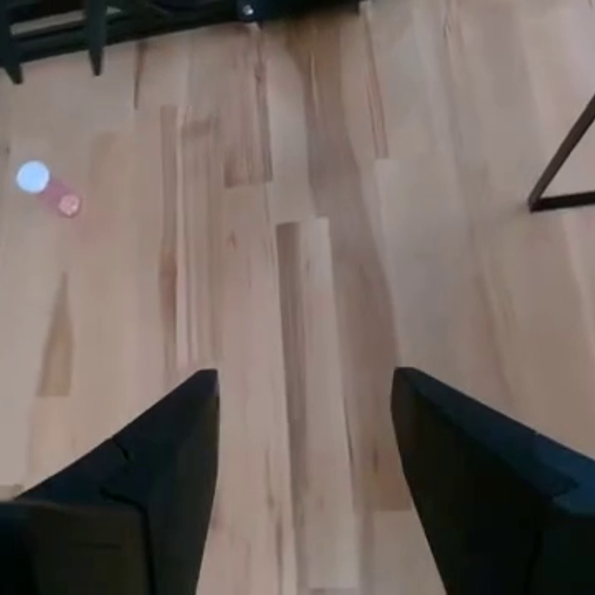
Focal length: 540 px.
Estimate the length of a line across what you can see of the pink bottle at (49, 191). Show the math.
Actual size ~ 6.7 cm
Opposite edges: (21, 166), (75, 215)
Size in pixels = sqrt((75 - 21)**2 + (215 - 166)**2) = 73 px
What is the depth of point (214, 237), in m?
0.46
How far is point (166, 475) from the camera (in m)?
0.06
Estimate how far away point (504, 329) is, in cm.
39.4
